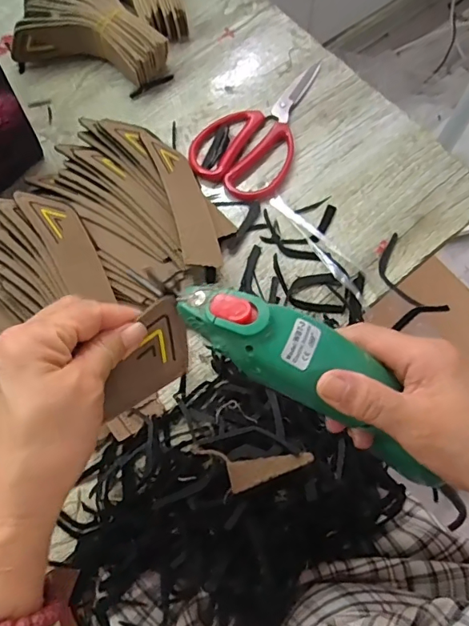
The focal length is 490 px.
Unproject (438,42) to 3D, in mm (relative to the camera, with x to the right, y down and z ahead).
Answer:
(541, -719, 1301)

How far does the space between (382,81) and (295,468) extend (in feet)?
3.51

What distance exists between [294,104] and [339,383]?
14.77 inches

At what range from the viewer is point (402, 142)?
50.6 cm

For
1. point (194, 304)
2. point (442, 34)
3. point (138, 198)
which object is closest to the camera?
point (194, 304)

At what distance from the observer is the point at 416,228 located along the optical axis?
1.528ft

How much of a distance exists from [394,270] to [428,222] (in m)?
0.06

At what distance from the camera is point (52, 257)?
1.291ft

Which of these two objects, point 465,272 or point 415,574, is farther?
point 465,272

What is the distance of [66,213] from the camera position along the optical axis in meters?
0.42

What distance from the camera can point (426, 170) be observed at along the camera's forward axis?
19.22 inches

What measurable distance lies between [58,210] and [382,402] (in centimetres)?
30.8

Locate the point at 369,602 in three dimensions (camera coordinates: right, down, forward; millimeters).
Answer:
(89, 191, 324)

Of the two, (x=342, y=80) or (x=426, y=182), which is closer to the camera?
(x=426, y=182)

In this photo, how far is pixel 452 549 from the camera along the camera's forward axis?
38.3 cm

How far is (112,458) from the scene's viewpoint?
0.38 metres

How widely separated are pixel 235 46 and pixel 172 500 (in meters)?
0.48

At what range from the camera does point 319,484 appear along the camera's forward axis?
14.33 inches

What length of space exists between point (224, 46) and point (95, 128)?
19.6 cm

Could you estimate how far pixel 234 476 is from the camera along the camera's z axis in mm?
344

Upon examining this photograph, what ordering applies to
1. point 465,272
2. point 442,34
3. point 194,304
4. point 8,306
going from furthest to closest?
point 442,34, point 465,272, point 8,306, point 194,304

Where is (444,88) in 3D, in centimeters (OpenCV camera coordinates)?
(55.7, -59.5, 129.9)
